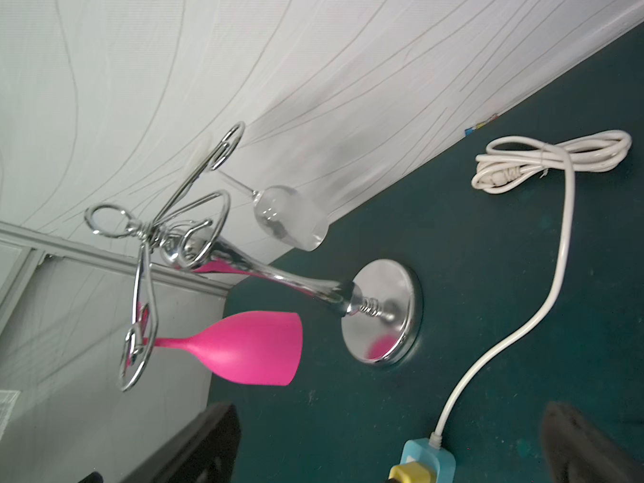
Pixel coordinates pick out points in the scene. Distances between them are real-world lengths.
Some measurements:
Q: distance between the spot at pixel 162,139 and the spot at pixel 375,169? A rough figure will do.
33 centimetres or so.
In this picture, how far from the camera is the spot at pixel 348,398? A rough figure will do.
Depth: 47 centimetres.
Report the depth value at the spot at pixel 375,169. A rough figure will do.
56 centimetres.
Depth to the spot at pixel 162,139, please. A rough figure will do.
54 centimetres from the camera.
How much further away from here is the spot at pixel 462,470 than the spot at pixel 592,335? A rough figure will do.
The spot at pixel 462,470 is farther by 5 centimetres.
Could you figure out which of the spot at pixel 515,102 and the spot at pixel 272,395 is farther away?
The spot at pixel 272,395, it's more distant.
